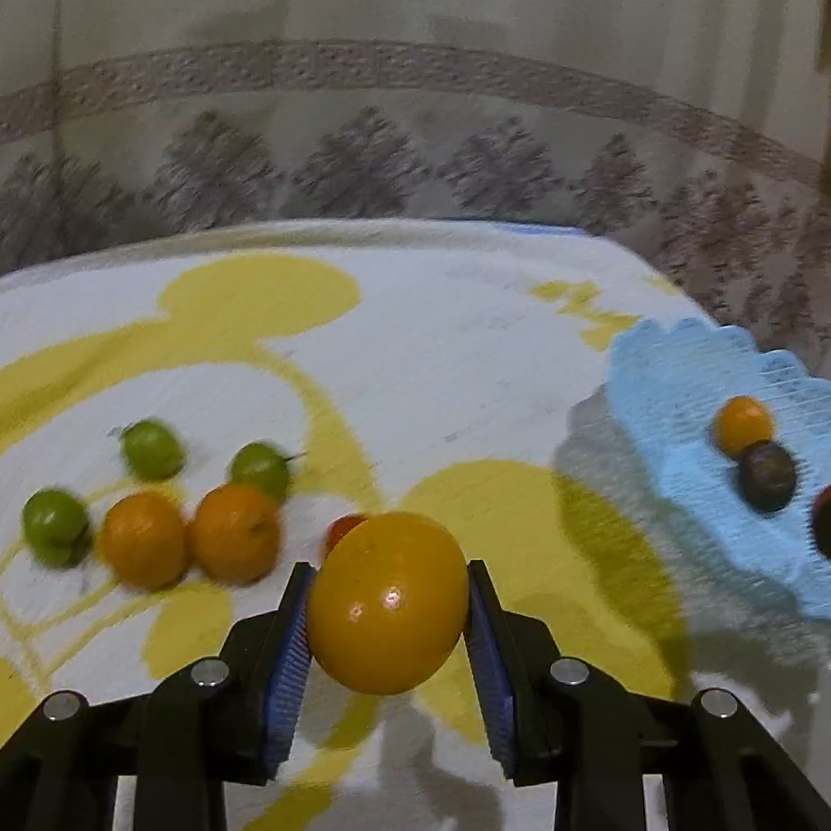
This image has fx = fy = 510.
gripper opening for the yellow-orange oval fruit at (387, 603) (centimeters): 3.3
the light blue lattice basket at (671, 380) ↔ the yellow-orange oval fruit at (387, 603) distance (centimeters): 25.9
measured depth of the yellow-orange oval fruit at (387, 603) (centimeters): 9.7
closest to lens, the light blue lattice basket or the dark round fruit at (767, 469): dark round fruit
